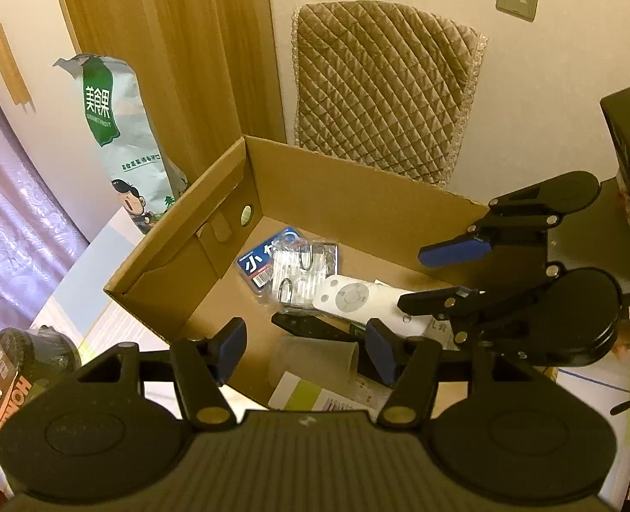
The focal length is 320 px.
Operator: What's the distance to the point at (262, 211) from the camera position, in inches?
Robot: 15.9
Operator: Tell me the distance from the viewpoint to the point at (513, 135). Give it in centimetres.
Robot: 60.6
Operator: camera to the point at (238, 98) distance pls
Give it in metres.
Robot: 0.646
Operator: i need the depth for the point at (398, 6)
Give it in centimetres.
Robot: 46.6
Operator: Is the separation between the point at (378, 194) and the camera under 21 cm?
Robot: No
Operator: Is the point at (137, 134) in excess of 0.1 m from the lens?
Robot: Yes
